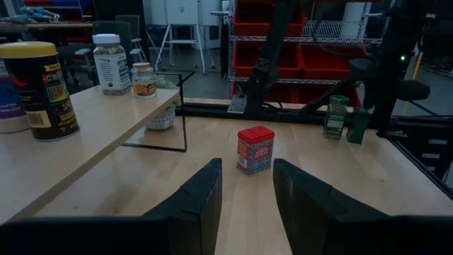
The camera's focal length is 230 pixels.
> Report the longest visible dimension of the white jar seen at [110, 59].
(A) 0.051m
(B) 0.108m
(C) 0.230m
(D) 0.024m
B
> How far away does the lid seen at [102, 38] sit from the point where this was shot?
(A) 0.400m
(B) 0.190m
A
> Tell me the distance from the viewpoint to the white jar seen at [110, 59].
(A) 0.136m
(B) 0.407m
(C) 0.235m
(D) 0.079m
B
